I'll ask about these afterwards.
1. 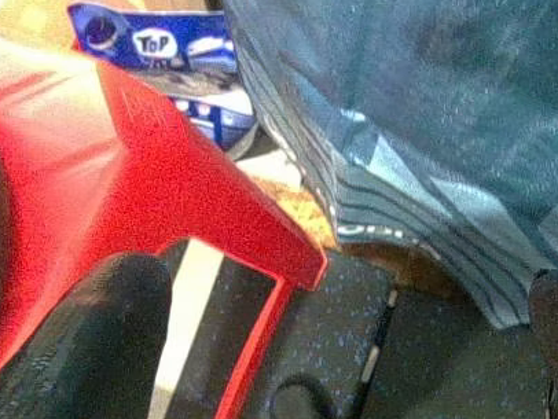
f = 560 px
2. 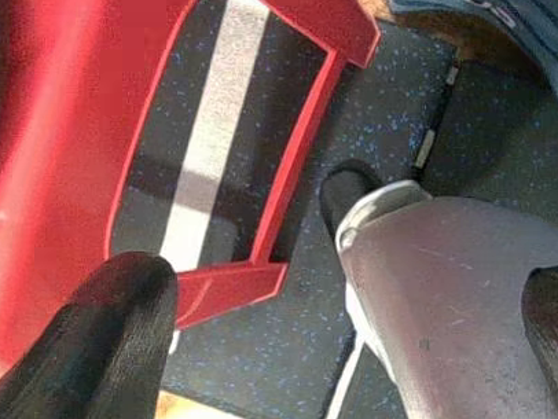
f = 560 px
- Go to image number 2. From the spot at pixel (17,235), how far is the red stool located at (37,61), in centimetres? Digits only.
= 6.1
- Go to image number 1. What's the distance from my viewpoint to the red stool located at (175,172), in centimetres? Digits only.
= 27.2
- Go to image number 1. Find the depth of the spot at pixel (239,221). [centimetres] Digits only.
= 36.1
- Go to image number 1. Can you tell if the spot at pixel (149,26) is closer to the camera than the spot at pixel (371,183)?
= No
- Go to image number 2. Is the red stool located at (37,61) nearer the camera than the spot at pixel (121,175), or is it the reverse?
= red stool located at (37,61)
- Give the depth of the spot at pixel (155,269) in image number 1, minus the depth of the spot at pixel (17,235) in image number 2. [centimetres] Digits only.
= -10.4
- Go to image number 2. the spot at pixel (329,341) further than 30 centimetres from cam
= Yes
